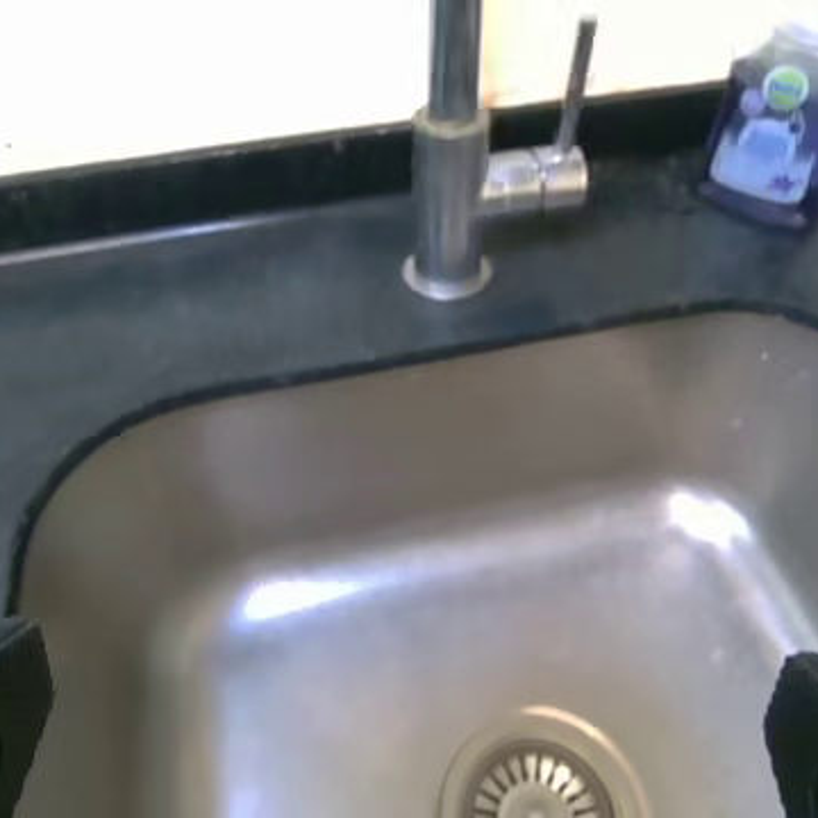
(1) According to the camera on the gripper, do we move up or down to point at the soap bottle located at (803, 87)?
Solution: It's up.
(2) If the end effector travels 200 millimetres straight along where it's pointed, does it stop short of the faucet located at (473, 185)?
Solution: yes
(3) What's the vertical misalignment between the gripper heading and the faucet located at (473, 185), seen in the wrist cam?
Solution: Approximately 5 millimetres up.
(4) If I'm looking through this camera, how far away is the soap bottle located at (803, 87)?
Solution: The depth is 389 millimetres.
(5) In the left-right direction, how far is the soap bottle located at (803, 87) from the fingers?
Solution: My estimate is 201 millimetres to the right.
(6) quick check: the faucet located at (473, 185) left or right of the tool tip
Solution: Pretty sure it's right.
